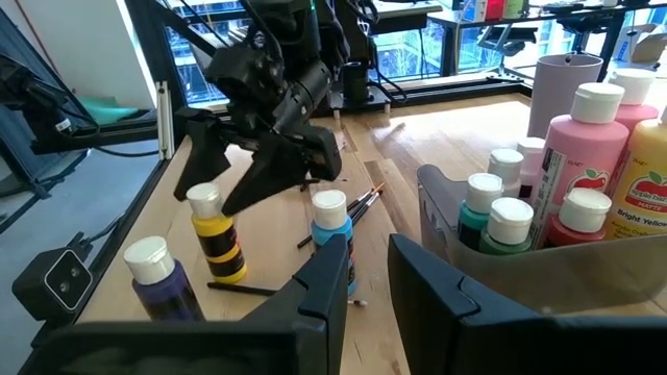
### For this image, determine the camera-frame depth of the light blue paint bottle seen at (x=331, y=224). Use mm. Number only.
263

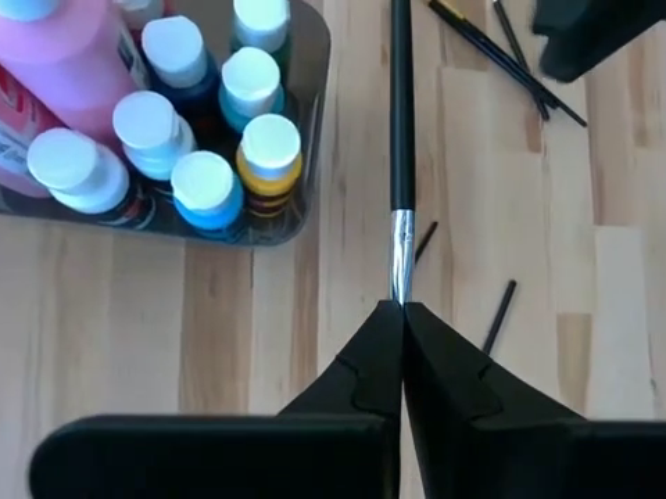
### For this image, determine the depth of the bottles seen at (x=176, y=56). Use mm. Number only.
211

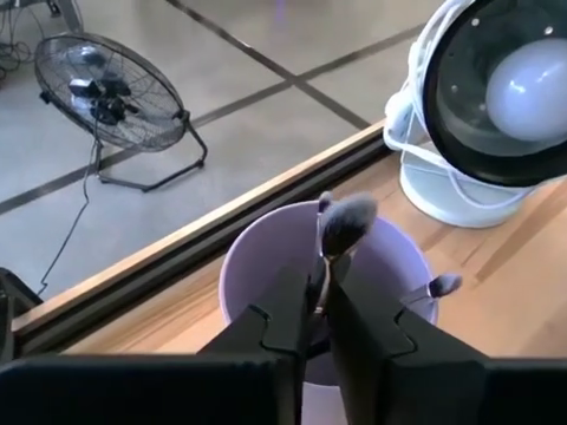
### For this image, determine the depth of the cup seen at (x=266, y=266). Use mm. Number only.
157

